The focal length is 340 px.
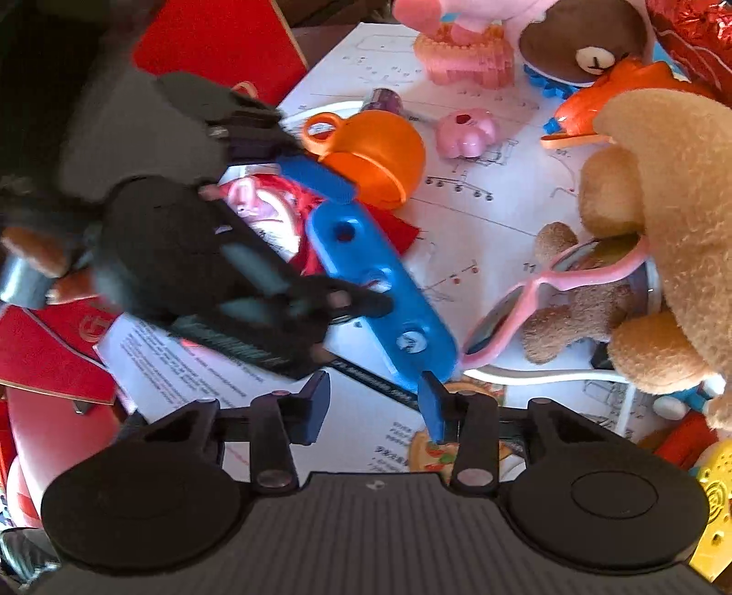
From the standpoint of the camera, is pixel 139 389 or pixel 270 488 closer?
pixel 270 488

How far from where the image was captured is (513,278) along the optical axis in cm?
20.5

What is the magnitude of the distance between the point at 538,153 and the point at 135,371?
0.371 metres

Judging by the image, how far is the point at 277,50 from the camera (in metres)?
0.306

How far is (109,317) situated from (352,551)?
14.01 inches

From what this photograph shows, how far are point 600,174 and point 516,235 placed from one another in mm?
90

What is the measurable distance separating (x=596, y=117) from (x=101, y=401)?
1.691 ft

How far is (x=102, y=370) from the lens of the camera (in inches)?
11.73

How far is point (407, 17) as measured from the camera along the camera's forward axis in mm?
180

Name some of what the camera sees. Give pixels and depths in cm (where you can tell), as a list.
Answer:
- red container (215, 46): 24.5 cm
- thin black pencil (380, 389): 19.7 cm
- red bow (389, 229)

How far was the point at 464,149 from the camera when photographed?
0.756 feet

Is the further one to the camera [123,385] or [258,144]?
[123,385]

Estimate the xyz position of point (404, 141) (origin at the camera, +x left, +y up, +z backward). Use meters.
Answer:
(-0.019, 0.100, -0.203)

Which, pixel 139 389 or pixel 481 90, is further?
pixel 481 90

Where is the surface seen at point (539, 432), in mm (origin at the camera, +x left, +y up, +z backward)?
(-38, -31, -69)

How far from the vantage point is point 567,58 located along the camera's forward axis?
0.177 m

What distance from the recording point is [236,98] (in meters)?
0.110

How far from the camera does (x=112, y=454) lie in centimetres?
5.2
